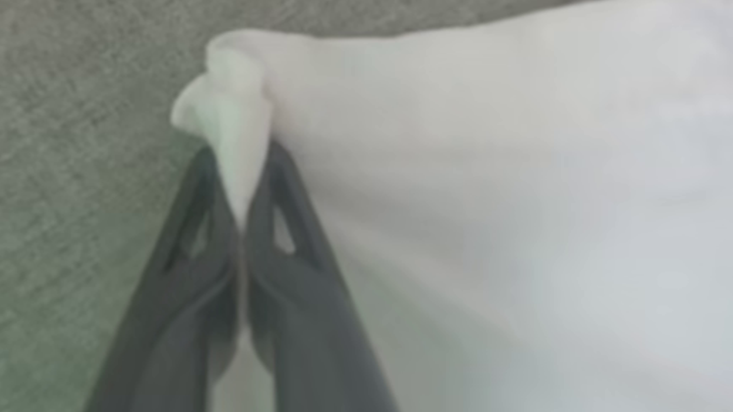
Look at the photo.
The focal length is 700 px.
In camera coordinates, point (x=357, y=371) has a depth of 6.8 centimetres.
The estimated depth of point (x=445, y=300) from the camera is 10.7 centimetres.
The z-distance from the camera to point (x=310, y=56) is 10.0 centimetres.
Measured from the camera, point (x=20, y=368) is 9.8 centimetres away.
